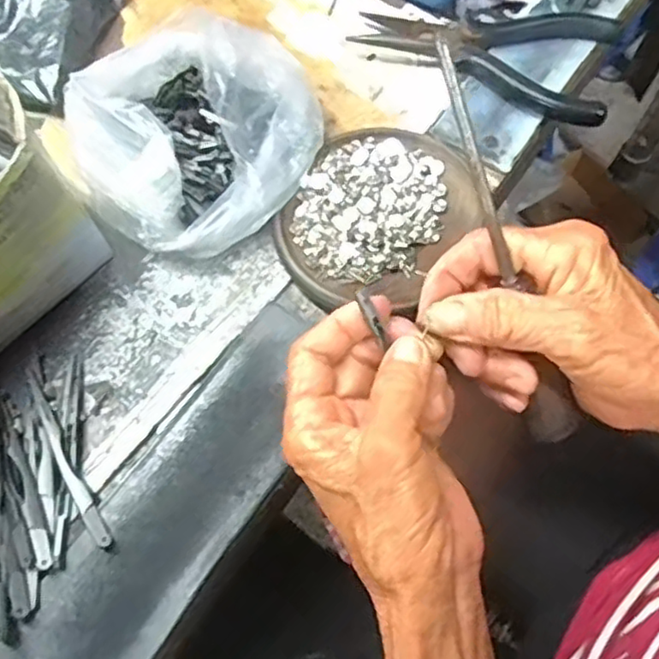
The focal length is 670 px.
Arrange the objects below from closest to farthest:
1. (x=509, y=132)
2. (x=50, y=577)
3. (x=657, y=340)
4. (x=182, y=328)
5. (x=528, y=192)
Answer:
(x=657, y=340) → (x=50, y=577) → (x=182, y=328) → (x=509, y=132) → (x=528, y=192)

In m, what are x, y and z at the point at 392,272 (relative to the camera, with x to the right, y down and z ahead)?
(0.033, -0.030, 0.354)

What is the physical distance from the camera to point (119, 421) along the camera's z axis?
1.084ft

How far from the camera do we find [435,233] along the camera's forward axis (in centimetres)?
36.1

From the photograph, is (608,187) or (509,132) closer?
(509,132)

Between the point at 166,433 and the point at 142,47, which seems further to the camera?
the point at 142,47

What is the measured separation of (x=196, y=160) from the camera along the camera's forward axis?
1.220ft

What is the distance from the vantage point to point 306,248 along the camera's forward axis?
0.354m

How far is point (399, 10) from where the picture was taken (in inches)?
17.08

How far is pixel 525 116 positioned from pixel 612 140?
89.8 centimetres

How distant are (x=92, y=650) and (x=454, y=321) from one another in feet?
0.664

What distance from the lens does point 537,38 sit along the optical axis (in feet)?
1.341

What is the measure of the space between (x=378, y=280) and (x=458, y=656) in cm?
18.2

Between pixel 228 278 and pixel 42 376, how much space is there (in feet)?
0.353

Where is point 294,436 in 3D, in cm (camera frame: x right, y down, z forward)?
(-1.4, 4.2, 26.5)

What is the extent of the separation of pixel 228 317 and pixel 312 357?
8.6 centimetres

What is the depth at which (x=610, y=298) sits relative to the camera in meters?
0.257

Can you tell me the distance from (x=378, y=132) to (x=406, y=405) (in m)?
0.188

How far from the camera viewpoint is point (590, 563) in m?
0.391

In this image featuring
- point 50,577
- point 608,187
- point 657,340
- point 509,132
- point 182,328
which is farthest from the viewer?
point 608,187

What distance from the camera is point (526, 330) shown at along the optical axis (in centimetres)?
25.9

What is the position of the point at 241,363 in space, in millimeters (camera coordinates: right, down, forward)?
(-43, 17, 331)

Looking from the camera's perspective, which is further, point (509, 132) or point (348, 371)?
point (509, 132)
